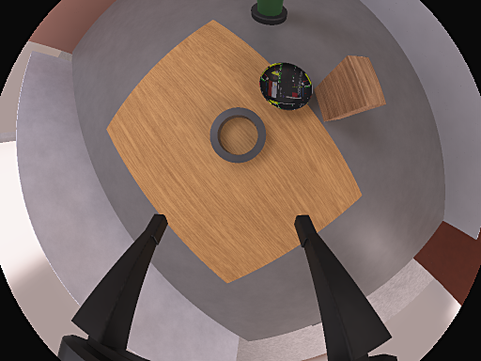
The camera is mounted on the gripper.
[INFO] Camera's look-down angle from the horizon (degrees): 78
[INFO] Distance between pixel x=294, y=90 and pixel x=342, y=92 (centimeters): 11.5
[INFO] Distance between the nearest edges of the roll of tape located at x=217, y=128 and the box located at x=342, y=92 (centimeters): 12.9
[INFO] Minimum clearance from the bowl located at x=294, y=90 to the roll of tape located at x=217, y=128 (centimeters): 3.2
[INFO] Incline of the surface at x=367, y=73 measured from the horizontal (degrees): 0
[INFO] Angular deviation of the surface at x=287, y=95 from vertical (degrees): 90
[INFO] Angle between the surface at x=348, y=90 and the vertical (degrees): 0
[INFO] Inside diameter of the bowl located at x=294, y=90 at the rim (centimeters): 9.9
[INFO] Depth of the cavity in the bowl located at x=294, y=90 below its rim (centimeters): 3.1
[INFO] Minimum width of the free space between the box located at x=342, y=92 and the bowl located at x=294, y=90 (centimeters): 1.7
